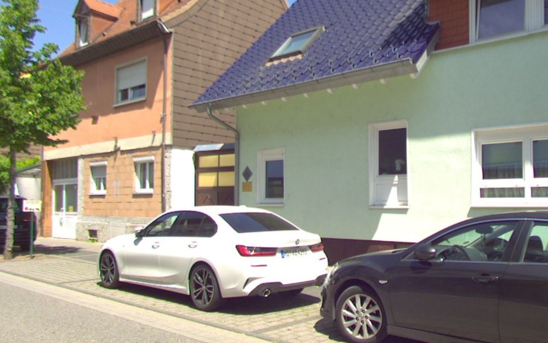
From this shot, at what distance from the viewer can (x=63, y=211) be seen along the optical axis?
74.5ft

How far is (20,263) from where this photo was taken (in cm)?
1516

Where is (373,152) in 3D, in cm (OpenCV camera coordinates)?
(219, -40, 1113)

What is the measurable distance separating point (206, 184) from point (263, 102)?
5.19 m

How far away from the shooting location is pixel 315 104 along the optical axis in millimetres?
12340

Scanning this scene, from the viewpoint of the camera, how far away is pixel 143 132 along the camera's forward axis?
17.9 m

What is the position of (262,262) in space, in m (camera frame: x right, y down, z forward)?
(-0.13, 1.17, 6.86)

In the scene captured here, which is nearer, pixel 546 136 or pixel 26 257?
pixel 546 136

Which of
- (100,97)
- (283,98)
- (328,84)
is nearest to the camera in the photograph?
(328,84)

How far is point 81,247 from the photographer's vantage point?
20.1 meters

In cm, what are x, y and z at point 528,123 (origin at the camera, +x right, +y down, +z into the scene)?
(447, -83, 858)

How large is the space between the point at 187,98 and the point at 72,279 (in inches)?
298

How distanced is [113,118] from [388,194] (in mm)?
12048

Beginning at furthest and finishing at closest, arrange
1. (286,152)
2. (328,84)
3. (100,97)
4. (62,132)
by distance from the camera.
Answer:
(100,97) > (62,132) > (286,152) > (328,84)

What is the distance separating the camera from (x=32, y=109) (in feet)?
48.4

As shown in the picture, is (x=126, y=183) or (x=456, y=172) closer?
(x=456, y=172)

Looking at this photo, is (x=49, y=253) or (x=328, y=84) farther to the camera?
(x=49, y=253)

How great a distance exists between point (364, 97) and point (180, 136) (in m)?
7.53

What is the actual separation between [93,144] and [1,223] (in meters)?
5.13

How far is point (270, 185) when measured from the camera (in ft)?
45.0

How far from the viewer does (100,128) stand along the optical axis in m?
20.1

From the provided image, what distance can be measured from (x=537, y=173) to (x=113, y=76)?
15.4 metres

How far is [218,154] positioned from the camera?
16.5 meters
